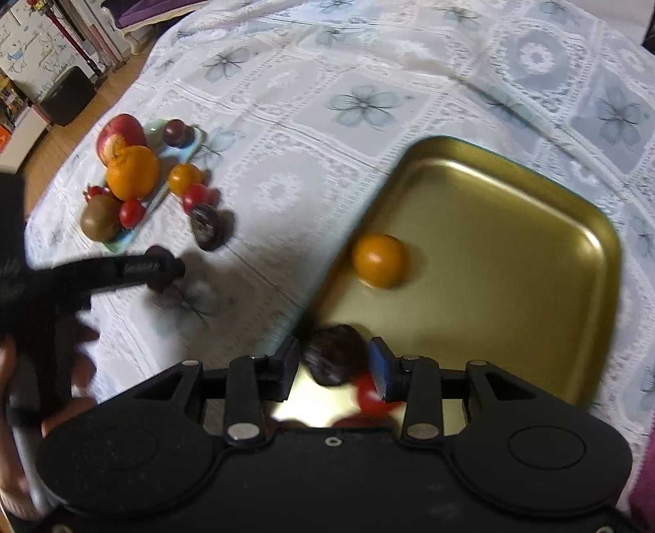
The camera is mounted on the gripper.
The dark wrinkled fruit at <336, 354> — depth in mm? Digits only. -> 190
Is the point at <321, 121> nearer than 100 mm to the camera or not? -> Nope.
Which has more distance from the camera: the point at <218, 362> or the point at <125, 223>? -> point at <125, 223>
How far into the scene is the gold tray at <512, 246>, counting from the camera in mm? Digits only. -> 216
